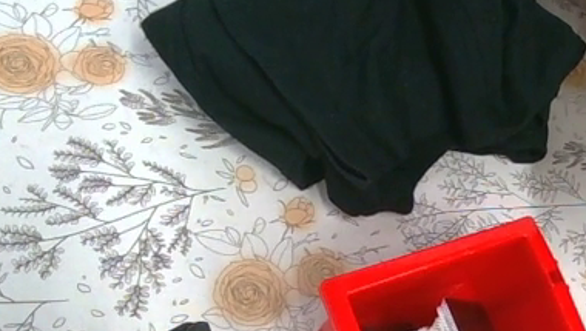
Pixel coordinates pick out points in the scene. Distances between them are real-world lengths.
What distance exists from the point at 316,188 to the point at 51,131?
0.483 ft

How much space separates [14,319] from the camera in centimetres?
34.5

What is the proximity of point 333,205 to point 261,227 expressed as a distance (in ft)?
0.141

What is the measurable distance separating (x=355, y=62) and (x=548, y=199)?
0.520 ft

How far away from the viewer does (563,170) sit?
436mm

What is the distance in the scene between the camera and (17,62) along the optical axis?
0.410 metres

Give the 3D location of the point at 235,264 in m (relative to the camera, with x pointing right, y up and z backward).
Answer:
(-0.031, -0.055, -0.374)

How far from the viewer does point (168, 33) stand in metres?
0.377

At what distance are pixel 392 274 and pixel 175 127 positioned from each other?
17.0 centimetres

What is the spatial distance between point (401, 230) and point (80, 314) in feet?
0.596

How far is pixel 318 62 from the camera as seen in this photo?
0.374 m

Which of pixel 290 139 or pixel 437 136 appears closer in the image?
pixel 290 139

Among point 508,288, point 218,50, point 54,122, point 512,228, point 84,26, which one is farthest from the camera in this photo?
point 84,26

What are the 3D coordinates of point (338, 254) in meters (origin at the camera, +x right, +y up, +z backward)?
(0.027, -0.052, -0.385)

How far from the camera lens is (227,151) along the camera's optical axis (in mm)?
404

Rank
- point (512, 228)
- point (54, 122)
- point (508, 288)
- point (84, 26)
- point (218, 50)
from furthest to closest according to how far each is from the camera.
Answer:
1. point (84, 26)
2. point (54, 122)
3. point (218, 50)
4. point (508, 288)
5. point (512, 228)

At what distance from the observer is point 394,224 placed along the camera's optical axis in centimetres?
39.9

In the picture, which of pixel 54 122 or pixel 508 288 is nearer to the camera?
pixel 508 288

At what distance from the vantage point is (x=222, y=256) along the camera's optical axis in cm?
37.5

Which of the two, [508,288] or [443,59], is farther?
[443,59]

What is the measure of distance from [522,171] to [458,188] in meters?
0.050

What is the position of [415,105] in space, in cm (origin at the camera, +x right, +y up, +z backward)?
(7.4, 3.6, -39.9)

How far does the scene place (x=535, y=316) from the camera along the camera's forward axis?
32.5cm
